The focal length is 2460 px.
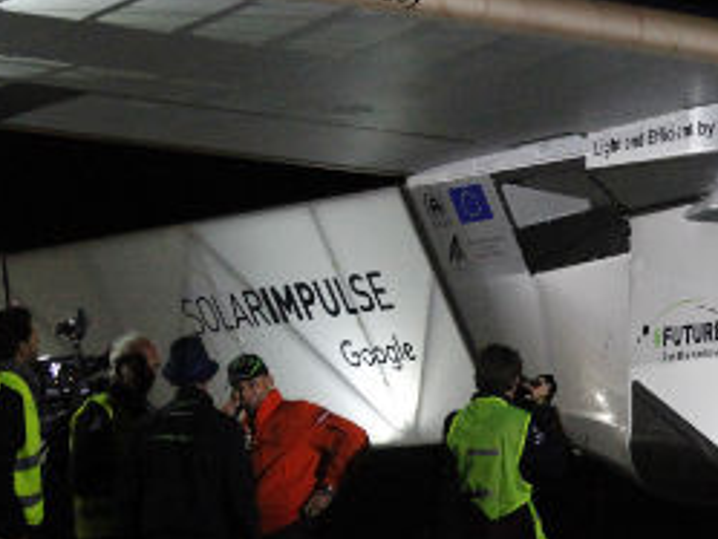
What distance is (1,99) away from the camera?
17.4 meters

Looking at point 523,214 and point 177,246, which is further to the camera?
point 177,246

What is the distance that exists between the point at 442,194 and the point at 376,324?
5.65 ft

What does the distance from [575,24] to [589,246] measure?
277 centimetres

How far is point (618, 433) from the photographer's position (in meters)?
17.1

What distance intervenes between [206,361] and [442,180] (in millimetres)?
8404

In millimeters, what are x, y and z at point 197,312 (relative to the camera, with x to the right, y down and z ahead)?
(-1445, 393, 22419)

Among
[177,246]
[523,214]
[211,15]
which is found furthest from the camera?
[177,246]

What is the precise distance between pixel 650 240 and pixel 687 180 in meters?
0.51

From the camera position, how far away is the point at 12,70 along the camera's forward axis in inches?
651

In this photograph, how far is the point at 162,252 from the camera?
22.8m

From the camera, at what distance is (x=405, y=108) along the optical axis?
55.8 ft

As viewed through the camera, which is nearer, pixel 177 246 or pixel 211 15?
pixel 211 15

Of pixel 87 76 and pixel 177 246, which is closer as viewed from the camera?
pixel 87 76

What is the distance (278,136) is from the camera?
1815 centimetres

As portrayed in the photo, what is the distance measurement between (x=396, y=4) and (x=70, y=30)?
2.08 metres

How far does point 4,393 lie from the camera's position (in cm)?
1030

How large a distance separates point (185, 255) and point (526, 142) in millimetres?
5483

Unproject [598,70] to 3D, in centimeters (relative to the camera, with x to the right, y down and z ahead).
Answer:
(152, -127, 1567)

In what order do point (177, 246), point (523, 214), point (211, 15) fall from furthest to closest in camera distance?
point (177, 246)
point (523, 214)
point (211, 15)

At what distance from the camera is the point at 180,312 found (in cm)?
2278

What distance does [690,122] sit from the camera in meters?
16.5

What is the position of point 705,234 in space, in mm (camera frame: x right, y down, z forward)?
(2295, -235, 16248)
